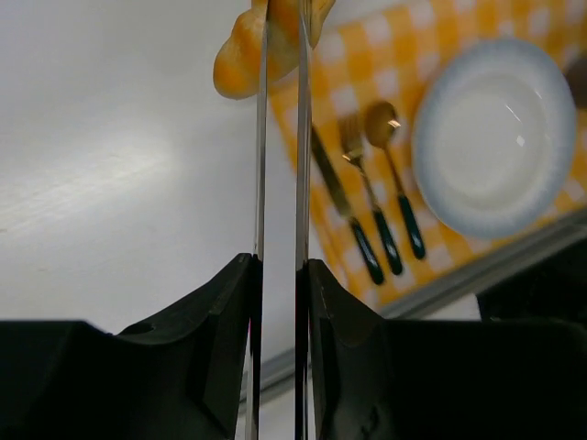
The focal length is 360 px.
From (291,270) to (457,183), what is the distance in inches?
8.36

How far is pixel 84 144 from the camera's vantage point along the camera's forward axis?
0.31 metres

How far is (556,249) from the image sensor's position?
0.49m

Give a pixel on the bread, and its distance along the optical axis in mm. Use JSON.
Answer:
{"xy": [243, 55], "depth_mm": 204}

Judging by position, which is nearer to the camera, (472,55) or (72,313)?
(72,313)

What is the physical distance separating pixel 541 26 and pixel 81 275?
546mm

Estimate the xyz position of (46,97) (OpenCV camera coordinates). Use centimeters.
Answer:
(-20.4, -10.4, 29.4)

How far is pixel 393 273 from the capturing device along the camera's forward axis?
1.349 feet

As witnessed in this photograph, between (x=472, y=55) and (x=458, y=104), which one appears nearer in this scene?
(x=472, y=55)

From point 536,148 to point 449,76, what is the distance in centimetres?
15.3

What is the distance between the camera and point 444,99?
1.172 ft

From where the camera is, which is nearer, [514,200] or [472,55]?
[472,55]

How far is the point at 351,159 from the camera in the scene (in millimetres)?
374

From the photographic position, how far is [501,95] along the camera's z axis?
39.8 centimetres

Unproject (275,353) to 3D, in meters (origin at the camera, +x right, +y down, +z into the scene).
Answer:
(-0.020, 0.144, 0.397)

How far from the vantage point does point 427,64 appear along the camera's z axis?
0.37 meters

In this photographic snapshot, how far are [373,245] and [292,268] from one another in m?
0.09

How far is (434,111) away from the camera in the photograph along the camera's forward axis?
13.97 inches
